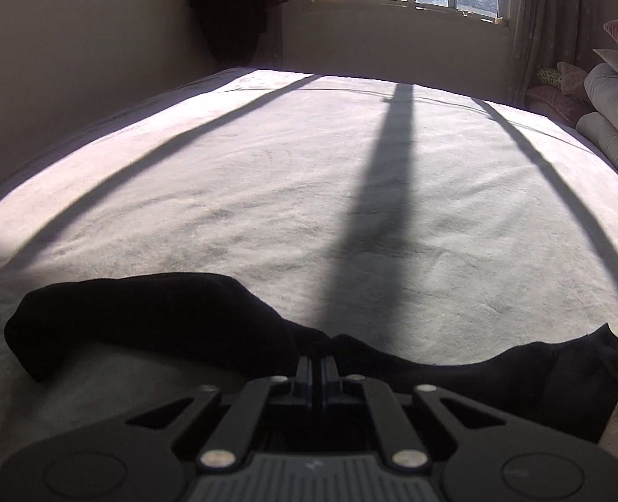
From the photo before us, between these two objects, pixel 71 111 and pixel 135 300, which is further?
pixel 71 111

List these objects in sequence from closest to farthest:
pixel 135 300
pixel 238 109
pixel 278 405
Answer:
pixel 278 405, pixel 135 300, pixel 238 109

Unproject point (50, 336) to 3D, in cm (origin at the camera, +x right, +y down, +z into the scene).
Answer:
(-16.3, 4.8, 15.3)

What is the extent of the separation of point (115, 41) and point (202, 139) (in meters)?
1.363

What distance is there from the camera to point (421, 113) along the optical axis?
68.0cm

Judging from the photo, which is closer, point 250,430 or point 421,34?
point 250,430

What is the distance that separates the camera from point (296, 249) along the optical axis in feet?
0.835

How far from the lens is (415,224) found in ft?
0.938

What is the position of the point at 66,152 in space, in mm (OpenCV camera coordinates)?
(-521, -230, 543)

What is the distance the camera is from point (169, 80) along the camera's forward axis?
1610 millimetres

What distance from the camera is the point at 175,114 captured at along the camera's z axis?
2.297 feet

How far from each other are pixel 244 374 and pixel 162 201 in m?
0.238

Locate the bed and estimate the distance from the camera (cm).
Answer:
(361, 196), 32.8 cm

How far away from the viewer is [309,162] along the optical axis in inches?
15.76

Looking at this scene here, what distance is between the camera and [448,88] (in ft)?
6.154

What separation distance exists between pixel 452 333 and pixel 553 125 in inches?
45.83

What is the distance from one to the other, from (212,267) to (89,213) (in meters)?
0.210

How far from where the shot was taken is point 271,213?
300 mm
